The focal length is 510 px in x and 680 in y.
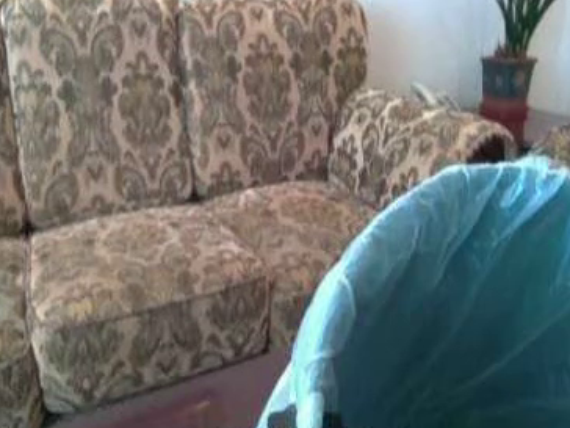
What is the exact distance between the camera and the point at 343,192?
1859 millimetres

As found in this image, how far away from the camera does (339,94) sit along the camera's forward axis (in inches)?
78.98

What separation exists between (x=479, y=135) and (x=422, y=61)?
113.5 centimetres

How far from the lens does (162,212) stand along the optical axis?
5.452 ft

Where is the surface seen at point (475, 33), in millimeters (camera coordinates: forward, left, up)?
(2702, -987, 699)

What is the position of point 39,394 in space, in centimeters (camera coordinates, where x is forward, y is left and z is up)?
(110.5, 54.4, -29.9)

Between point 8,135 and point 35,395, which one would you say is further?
point 8,135

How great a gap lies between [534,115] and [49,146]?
88.80 inches

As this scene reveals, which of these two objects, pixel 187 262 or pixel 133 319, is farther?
pixel 187 262

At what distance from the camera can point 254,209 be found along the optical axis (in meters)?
1.693

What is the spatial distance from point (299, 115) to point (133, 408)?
127.0cm

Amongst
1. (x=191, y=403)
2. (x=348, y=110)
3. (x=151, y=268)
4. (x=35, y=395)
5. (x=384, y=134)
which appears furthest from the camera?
(x=348, y=110)

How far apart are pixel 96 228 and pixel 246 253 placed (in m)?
0.497

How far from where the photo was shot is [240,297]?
4.143 ft

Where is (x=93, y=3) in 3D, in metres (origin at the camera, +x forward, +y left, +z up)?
(1.635, 0.607, 0.496)

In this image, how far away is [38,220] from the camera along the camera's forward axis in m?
1.584

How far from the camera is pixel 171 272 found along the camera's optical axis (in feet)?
4.105

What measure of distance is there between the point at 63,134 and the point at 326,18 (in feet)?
3.267

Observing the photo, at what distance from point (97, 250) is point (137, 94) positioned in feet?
1.593

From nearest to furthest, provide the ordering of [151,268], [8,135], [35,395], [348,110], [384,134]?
[35,395]
[151,268]
[8,135]
[384,134]
[348,110]

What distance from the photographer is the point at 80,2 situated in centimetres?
162.4

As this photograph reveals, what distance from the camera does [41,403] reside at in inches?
43.80

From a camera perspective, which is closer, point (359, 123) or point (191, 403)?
point (191, 403)
